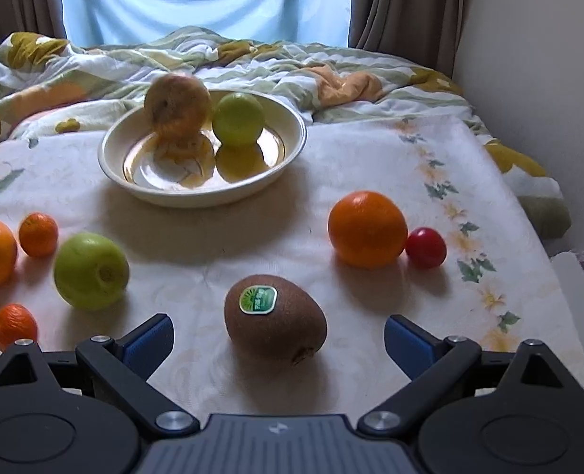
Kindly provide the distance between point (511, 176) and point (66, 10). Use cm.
174.1 centimetres
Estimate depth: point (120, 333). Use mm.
200 millimetres
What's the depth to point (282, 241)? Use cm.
26.5 centimetres
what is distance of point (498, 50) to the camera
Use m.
0.877 metres
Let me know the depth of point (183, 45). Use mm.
1039 millimetres
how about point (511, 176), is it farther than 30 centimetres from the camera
yes
